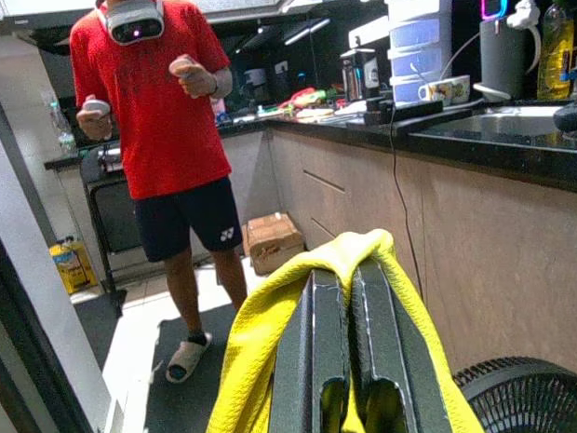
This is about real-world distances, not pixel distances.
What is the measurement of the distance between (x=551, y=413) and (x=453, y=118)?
26.32 inches

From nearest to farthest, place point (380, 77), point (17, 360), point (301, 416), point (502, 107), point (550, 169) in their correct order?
point (301, 416) → point (550, 169) → point (17, 360) → point (502, 107) → point (380, 77)

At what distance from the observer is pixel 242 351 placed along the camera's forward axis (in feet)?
0.343

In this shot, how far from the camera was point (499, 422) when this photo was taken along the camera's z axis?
437 mm

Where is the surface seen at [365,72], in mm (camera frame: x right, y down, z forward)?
(328, -618, 1613)

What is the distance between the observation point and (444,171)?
2.563 feet

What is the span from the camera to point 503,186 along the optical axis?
0.634 metres

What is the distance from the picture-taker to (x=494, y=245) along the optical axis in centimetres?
68.8

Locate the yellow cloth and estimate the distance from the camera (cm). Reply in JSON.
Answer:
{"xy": [263, 338], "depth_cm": 10.3}

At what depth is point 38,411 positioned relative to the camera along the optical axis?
0.854 meters

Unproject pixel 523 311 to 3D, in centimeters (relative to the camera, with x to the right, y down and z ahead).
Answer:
(41.2, 16.7, 65.5)

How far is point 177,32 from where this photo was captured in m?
1.094

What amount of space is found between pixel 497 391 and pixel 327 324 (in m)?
0.461

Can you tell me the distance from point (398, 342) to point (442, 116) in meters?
0.942

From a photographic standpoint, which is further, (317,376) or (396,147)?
(396,147)

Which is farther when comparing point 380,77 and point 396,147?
point 380,77

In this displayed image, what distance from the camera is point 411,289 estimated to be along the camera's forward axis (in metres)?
0.104

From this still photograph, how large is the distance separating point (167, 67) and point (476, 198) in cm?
89.3
